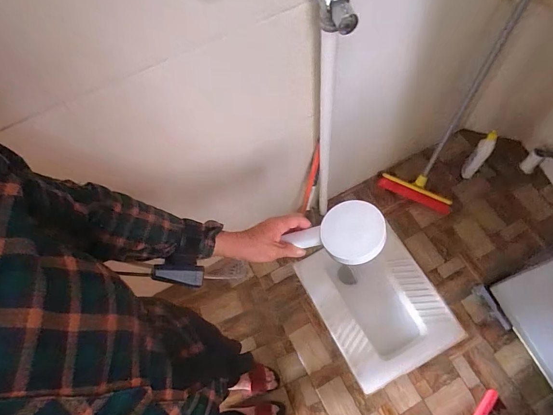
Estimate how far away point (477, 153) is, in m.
1.304
